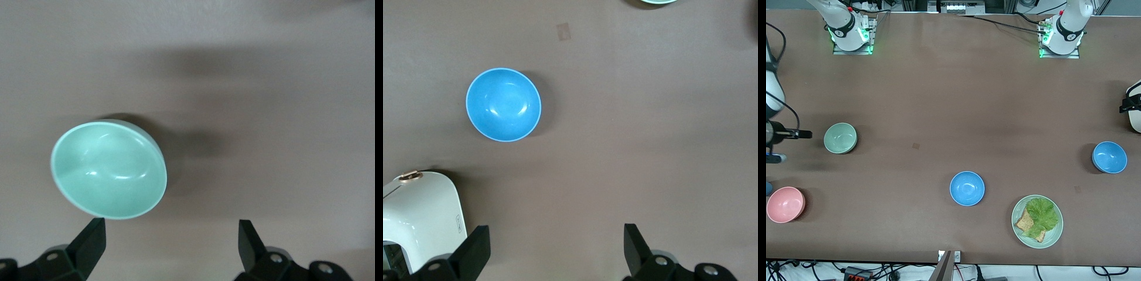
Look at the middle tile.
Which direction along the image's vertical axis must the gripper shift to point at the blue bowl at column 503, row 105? Up
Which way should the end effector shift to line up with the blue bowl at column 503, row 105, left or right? Left
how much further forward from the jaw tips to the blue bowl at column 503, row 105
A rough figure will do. 30 centimetres
